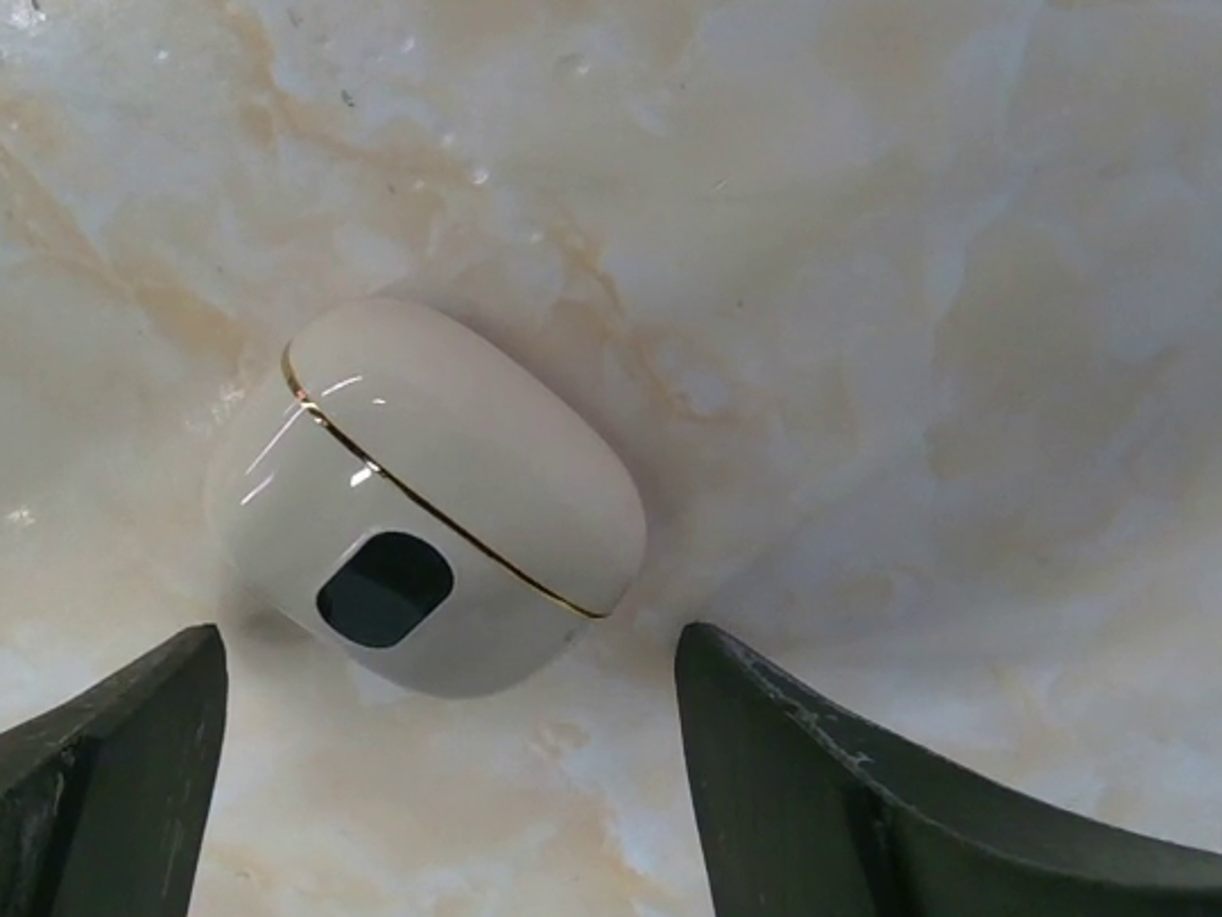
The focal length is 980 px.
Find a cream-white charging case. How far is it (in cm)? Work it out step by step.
Location: (424, 506)
Edge pixels: (262, 385), (585, 627)
Span in the image = √((585 - 262)² + (627 - 385)²) = 404 px
True span ≈ 5.2 cm
Depth = focal length · true span / span in the image = 980 · 5.2 / 404 = 12.6 cm
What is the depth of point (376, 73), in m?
0.114
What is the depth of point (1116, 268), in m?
0.118
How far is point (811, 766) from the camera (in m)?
0.094
